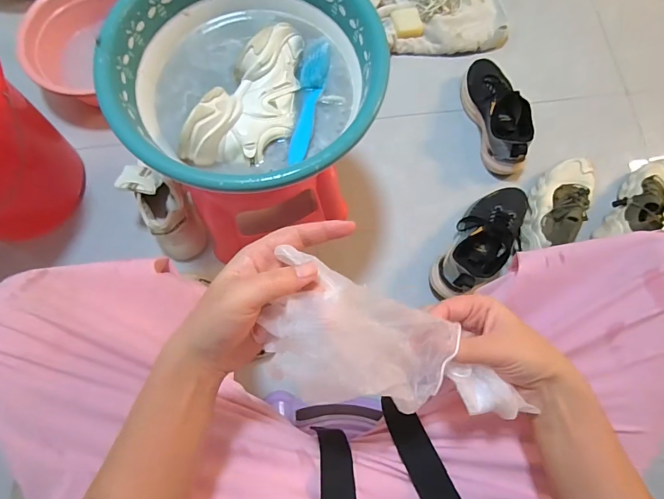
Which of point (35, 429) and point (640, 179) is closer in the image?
point (35, 429)

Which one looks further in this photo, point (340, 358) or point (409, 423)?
point (409, 423)

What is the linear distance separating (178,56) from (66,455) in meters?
0.53

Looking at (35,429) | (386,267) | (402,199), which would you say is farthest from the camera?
(402,199)

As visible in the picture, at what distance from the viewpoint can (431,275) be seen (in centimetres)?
78.5

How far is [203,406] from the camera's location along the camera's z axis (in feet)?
0.91

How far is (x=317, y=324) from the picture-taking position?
10.00 inches

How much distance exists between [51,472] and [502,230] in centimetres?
76.9

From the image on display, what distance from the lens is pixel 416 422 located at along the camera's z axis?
1.260 feet

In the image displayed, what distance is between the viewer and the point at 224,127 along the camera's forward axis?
0.53 metres

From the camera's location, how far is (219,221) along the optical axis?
0.67m

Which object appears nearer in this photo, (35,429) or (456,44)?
(35,429)

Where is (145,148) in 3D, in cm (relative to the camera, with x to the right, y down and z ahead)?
(-22.1, -11.9, 45.7)

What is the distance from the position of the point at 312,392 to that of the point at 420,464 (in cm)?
17.2

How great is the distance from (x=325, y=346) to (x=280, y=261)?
0.228ft

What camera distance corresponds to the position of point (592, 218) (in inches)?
34.88

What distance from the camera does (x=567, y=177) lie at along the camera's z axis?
822 millimetres

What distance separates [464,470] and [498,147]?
683mm

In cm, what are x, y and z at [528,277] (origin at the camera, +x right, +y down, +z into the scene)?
(20.5, 2.9, 40.4)

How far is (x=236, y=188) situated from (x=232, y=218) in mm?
204

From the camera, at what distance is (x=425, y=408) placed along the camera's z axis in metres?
0.39

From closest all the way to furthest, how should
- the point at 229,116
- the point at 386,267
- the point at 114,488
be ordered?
1. the point at 114,488
2. the point at 229,116
3. the point at 386,267

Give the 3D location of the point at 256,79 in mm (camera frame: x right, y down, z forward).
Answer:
(-108, -243, 555)
